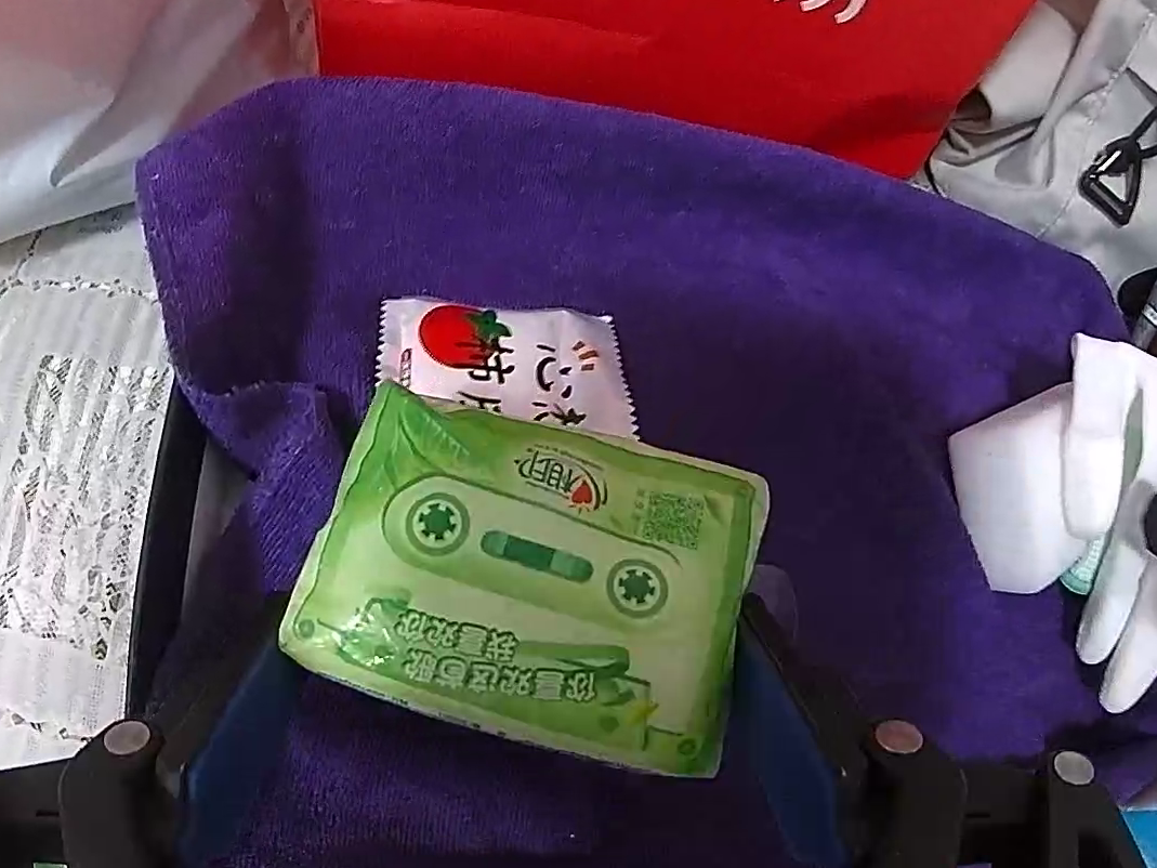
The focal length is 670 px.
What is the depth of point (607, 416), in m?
0.16
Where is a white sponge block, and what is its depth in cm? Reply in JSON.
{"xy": [1006, 507], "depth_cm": 15.1}
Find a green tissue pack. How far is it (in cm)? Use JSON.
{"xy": [529, 561], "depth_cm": 10.1}
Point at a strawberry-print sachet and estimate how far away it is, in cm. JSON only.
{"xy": [502, 360], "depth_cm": 16.1}
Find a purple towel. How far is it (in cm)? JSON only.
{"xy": [740, 350], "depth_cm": 18.5}
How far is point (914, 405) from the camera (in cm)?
18.8
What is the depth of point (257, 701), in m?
0.09
